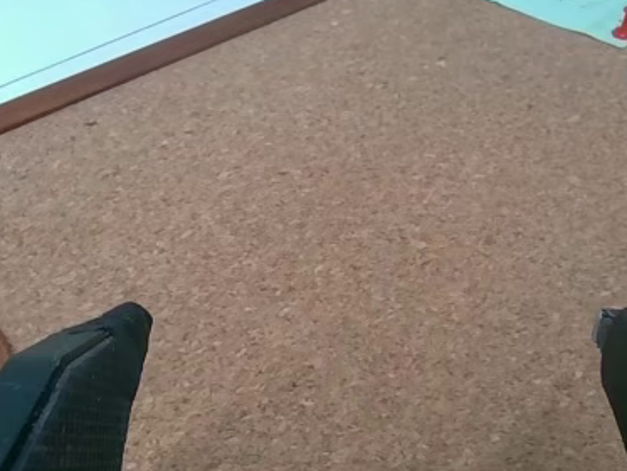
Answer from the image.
The camera is separated from the point at (506,441) by 155 mm.
distance from the point at (170,229) to the point at (256,229) is roughly 28 mm
The depth at the point at (170,229) is 215 mm.
From the lens, the point at (444,438) is about 156 mm away.
The camera sees the point at (291,293) at a depth of 193 mm.
Between the point at (59,443) and the point at (256,229), the one closer to the camera is the point at (59,443).
The distance between the lens and the point at (357,184) is 226 mm.
